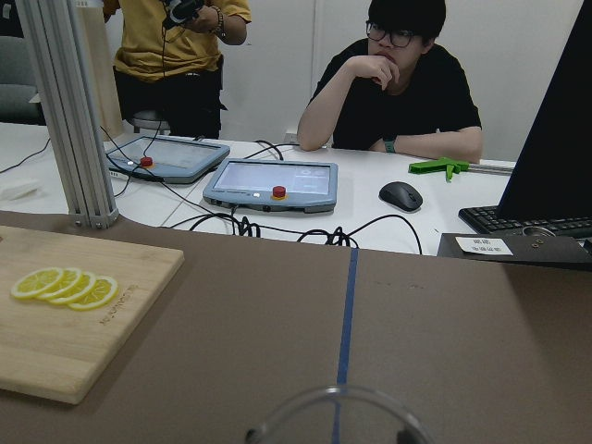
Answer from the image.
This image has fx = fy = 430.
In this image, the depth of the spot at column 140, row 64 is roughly 157.7 cm.
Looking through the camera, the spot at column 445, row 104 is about 123.8 cm away.
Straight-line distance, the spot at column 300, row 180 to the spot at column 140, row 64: 95.1 cm.
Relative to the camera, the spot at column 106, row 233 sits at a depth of 63.2 cm.
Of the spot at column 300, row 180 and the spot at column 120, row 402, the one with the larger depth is the spot at column 300, row 180.
